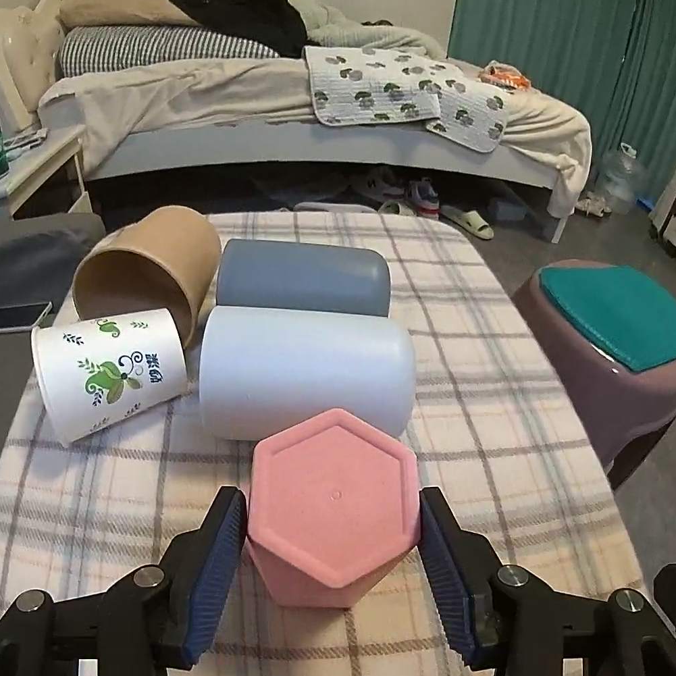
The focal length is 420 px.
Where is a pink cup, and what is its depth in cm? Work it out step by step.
Pixel: (334, 489)
Edge pixels: (250, 505), (418, 511)
Apparent span = √((418 - 250)² + (511 - 505)²) = 168 px
Real span ≈ 4.5 cm
Distance = focal length × real span / apparent span = 420 × 4.5 / 168 = 11.2 cm
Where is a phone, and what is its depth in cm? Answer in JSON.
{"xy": [19, 318], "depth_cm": 55.3}
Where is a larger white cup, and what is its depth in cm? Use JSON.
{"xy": [105, 370], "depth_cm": 19.2}
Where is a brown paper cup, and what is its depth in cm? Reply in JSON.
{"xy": [161, 260], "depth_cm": 21.4}
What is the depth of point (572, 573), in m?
0.190
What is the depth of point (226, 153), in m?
1.111
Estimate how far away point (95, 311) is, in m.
0.245
